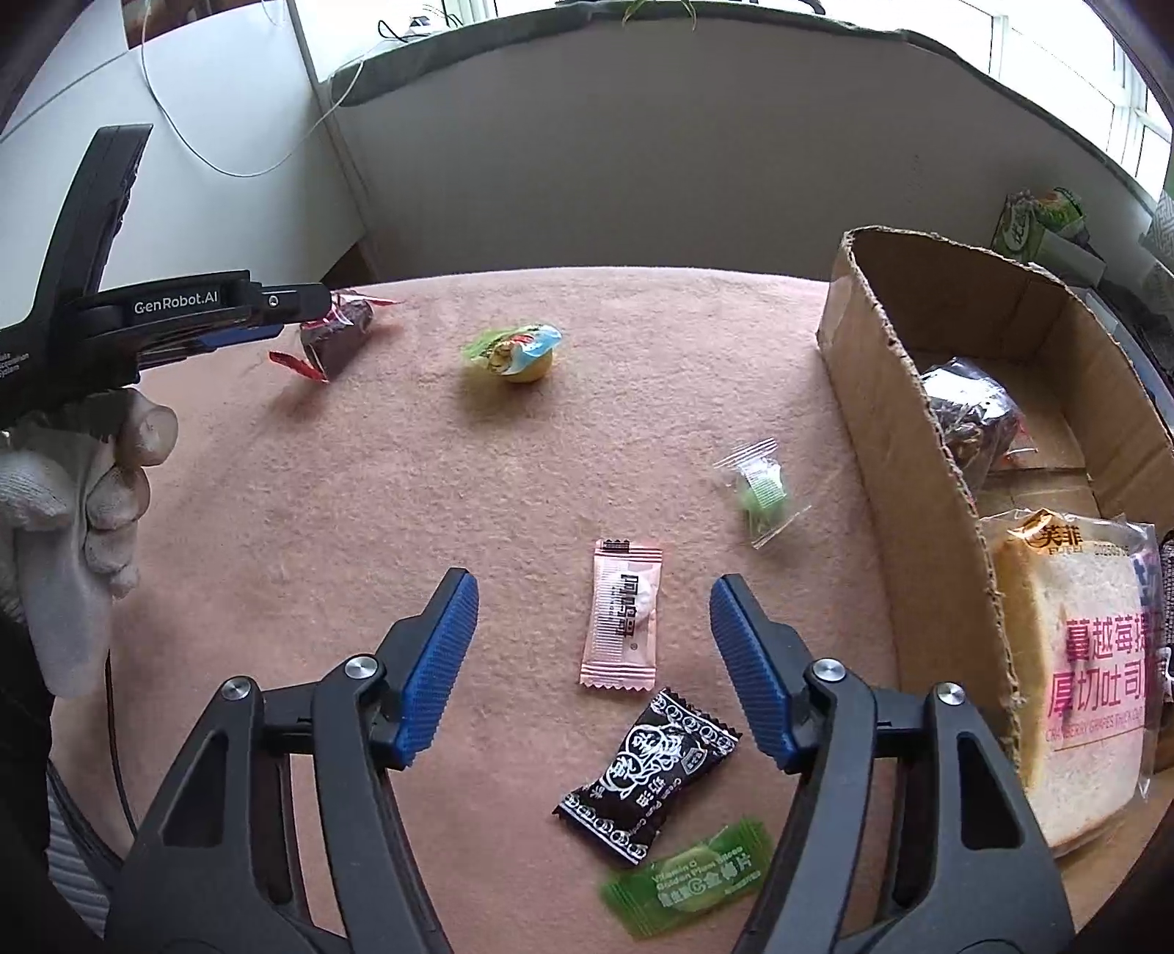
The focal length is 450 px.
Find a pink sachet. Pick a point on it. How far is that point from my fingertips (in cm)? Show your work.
Where the fingertips would meet: at (592, 589), depth: about 12.9 cm
Pink sachet: at (621, 630), depth: about 13.1 cm
Forward = object depth - fingertip depth = 13.1 - 12.9 = 0.2 cm
Right of the fingertips: about 0.9 cm
Down from the fingertips: about 1.4 cm
Total distance = sqrt(forward^2 + right^2 + down^2) = sqrt(0.2^2 + 0.9^2 + 1.4^2) = 1.7 cm
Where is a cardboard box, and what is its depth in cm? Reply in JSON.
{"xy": [910, 299], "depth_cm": 16.2}
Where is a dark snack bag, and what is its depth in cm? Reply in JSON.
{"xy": [674, 743], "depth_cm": 10.6}
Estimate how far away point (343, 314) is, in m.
0.217
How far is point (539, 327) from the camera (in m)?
0.205
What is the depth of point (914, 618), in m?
0.099
